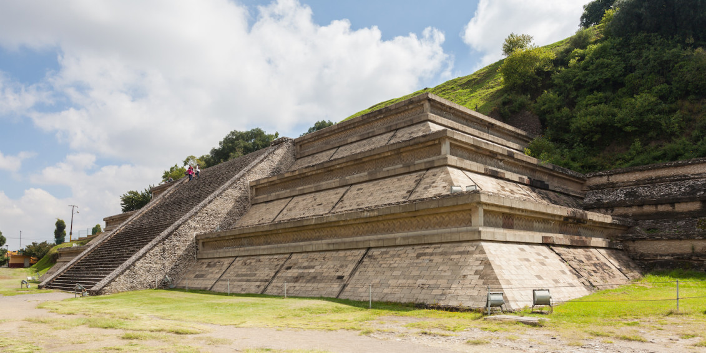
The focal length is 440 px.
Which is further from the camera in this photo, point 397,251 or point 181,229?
point 181,229

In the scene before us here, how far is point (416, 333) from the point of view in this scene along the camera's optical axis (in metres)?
7.78

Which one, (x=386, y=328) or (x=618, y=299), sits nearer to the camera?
(x=386, y=328)

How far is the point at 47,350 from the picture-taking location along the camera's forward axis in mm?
6625

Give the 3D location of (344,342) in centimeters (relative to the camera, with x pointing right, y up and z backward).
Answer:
(-13, -270, -717)

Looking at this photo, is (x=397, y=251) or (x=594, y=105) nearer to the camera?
(x=397, y=251)

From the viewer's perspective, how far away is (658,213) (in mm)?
16922

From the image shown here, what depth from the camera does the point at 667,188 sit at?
1738 cm

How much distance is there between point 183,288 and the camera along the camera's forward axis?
19.1 m

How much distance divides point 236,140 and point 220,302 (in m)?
41.5

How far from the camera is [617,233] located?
669 inches

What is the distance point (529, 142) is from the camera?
80.8ft

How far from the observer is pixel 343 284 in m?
13.1

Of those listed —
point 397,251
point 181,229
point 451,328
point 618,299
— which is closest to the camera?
point 451,328

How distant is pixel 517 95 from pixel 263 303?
23234mm

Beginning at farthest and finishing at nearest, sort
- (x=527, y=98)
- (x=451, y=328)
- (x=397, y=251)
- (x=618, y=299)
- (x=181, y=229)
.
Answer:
(x=527, y=98) → (x=181, y=229) → (x=397, y=251) → (x=618, y=299) → (x=451, y=328)

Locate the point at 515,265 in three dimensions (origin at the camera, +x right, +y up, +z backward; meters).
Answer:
(4.13, -2.26, -11.20)

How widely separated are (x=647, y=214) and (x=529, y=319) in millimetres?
12278

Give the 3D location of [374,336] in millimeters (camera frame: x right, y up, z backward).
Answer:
(379, -2774, -7625)

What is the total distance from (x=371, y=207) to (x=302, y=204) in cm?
601

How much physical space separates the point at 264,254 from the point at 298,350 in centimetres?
1177

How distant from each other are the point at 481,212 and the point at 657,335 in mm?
5003

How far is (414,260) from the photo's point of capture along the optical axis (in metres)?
12.2
